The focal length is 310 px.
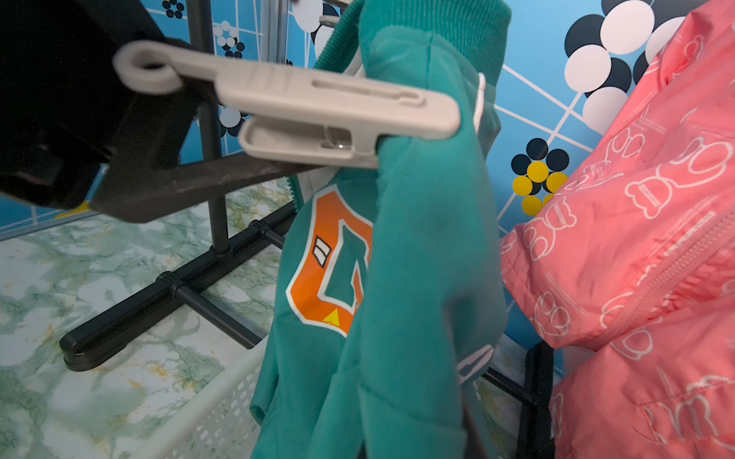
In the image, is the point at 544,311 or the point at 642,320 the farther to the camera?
the point at 544,311

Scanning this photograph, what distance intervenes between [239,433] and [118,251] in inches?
14.13

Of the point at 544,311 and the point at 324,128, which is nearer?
the point at 324,128

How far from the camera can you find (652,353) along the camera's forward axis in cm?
18.6

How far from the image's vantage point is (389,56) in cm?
9.6

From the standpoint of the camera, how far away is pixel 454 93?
8.6cm

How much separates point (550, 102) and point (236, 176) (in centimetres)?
45.9

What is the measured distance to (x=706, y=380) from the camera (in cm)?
15.6

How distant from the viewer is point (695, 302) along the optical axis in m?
0.188

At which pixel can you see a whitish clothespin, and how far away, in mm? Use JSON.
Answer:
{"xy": [296, 109], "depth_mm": 78}

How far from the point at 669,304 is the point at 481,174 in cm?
24.2

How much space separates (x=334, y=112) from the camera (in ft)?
0.253

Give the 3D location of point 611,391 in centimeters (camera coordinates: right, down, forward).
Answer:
(18.3, 11.4, 21.3)

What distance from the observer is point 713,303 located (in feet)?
0.535

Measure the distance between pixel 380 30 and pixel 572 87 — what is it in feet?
1.367

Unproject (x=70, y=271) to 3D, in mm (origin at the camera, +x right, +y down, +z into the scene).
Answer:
(-421, 53, 514)

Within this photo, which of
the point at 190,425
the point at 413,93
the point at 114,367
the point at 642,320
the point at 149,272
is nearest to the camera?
the point at 413,93

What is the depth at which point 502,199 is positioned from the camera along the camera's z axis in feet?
1.655
